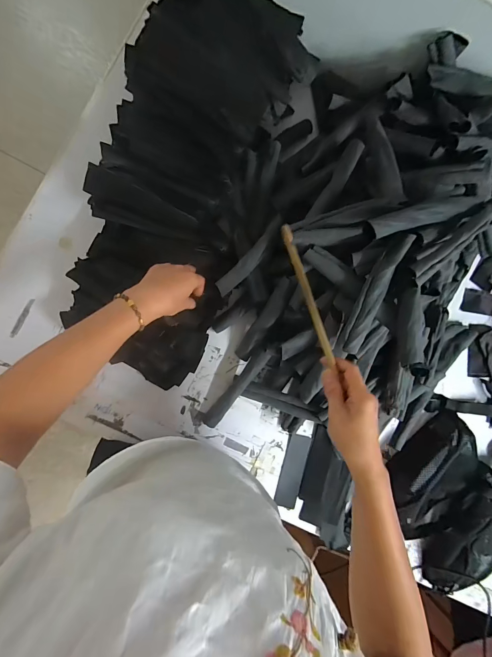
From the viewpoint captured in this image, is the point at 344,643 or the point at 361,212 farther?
the point at 361,212

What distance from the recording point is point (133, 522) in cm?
23.0

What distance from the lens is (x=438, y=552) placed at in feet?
2.17

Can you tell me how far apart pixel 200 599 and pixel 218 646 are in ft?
0.09

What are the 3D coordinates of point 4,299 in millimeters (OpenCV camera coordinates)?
(-471, -57, 604)

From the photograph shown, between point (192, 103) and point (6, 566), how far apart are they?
0.60 metres

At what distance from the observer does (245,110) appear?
52.0cm

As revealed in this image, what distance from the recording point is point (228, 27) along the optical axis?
0.45 metres

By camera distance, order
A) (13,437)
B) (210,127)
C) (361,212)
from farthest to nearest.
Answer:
(210,127) → (361,212) → (13,437)

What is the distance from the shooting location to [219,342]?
0.64 meters

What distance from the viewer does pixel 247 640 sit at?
203 millimetres

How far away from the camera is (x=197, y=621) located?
0.640 ft

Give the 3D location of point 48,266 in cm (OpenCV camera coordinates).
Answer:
(-39.3, -12.4, 61.6)

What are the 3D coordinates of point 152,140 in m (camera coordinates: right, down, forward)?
(-0.157, -0.314, 0.519)

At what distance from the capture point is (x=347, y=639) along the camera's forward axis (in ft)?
0.75

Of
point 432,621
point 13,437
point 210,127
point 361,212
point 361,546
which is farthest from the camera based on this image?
point 432,621

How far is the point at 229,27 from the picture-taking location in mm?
451

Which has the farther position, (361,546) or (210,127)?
(210,127)

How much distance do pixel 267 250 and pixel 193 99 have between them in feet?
0.87

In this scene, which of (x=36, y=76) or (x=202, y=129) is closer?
(x=202, y=129)

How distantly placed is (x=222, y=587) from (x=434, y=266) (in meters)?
0.44

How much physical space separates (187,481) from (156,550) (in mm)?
108

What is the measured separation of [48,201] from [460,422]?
38.35 inches
